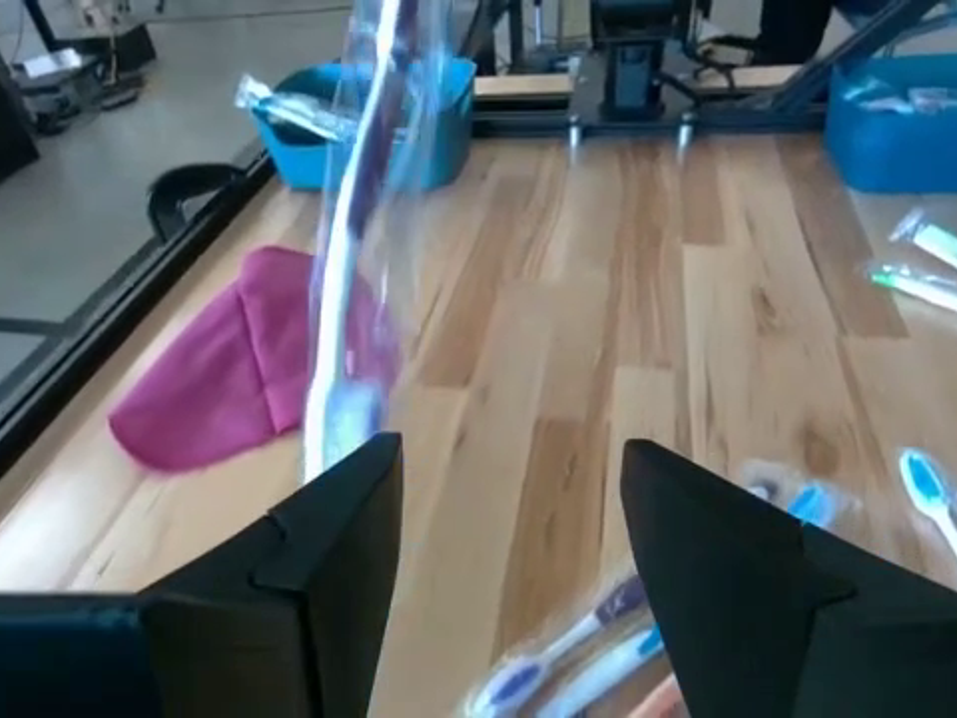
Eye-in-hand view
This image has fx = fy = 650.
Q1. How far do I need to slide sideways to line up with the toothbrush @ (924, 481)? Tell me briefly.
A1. Something like 21.2 centimeters to the right.

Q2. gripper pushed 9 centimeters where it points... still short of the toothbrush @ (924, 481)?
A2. yes

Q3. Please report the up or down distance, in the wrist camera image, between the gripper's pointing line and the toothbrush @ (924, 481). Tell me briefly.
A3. Nudge it 10.1 centimeters down.

